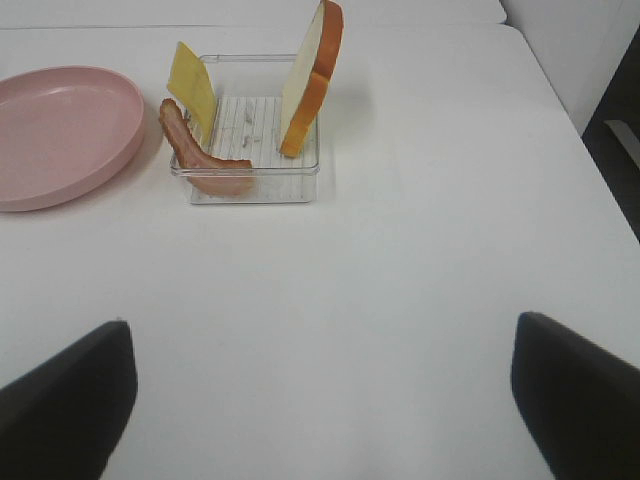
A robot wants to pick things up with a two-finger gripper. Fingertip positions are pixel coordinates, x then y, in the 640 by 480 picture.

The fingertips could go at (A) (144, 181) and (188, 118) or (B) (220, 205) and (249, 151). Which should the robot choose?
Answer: B

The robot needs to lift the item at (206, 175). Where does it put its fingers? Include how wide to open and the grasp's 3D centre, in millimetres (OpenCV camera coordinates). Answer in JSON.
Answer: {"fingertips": [[226, 205], [254, 155]], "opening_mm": 71, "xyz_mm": [-75, -41, 474]}

